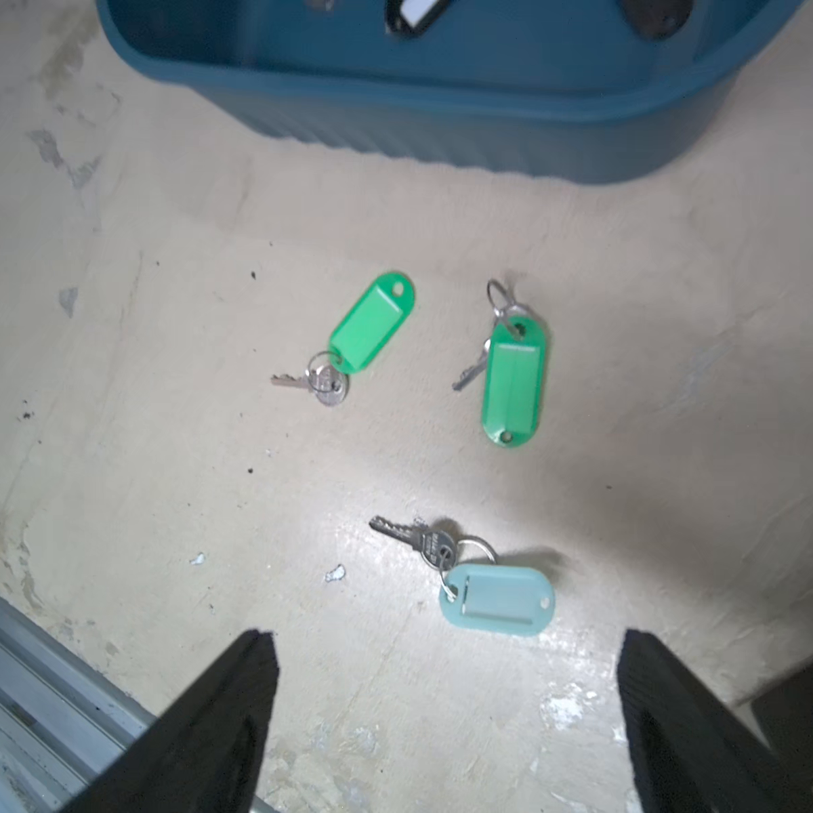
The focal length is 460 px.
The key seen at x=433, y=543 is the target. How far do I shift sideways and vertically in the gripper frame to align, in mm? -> left: 6 mm, down: 48 mm
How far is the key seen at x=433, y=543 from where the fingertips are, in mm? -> 97 mm
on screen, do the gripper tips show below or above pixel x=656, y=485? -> below
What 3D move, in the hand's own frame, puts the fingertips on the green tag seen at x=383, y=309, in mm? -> left: 29 mm, up: 32 mm, forward: 136 mm
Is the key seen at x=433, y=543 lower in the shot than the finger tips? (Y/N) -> N
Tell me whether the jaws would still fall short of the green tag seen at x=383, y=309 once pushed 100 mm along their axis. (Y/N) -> Y
